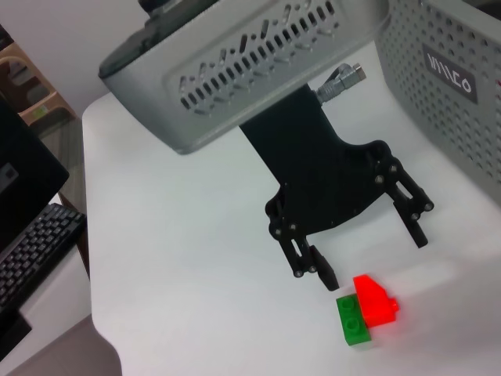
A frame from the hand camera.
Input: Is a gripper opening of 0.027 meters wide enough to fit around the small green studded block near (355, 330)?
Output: yes
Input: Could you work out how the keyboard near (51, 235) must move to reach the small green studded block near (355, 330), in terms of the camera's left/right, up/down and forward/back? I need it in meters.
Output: 0.418 meters right, then 0.014 meters down, then 0.520 meters back
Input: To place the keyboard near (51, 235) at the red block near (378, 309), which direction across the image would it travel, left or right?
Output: right
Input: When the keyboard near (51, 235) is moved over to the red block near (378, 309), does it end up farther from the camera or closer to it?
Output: closer
